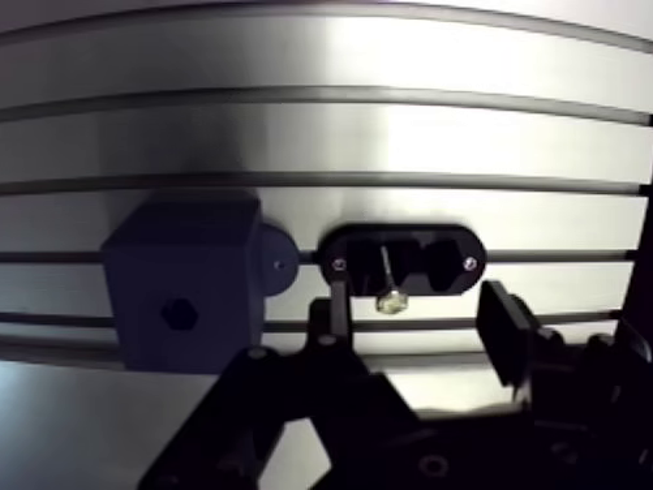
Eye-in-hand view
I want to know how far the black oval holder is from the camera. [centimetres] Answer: about 29.4 cm
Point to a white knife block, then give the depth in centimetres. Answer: I'd need a view that shows the white knife block, and this one doesn't.
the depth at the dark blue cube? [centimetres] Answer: about 24.3 cm
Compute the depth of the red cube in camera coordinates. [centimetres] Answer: I can't spot any red cube.
